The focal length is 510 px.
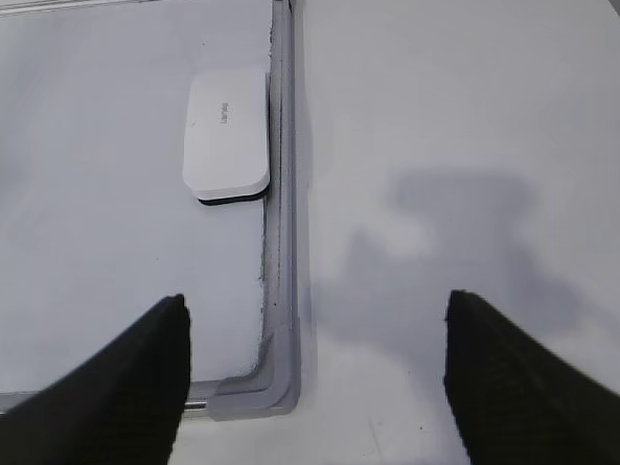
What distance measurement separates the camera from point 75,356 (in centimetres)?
32.0

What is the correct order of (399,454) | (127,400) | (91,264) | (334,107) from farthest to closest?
1. (334,107)
2. (91,264)
3. (399,454)
4. (127,400)

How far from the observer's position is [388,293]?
1.092 ft

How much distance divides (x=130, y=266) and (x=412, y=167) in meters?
0.22

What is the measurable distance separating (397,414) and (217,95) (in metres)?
0.27

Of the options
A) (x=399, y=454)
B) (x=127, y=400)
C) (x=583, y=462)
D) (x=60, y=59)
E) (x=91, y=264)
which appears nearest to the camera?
(x=583, y=462)

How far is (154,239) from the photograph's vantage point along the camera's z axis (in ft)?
1.19

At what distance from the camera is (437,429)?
11.25 inches

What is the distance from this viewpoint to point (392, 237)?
1.170 ft

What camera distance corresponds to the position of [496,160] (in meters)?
0.39

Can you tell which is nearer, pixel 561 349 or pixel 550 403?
pixel 550 403

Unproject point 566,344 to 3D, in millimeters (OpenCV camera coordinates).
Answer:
(152, 66, 305)

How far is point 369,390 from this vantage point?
0.985 ft

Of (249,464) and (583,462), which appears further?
(249,464)

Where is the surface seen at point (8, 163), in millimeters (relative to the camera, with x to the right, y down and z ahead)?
(-244, -56, 423)

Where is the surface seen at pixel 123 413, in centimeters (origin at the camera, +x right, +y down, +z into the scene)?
(-3.0, 2.9, 8.5)

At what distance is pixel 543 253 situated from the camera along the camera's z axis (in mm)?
340

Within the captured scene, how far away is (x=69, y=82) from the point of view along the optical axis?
47.8cm

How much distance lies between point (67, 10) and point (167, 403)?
22.33 inches

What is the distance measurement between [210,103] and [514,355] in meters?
0.35

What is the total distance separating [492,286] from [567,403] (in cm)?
26.7

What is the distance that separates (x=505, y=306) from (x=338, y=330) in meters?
0.11
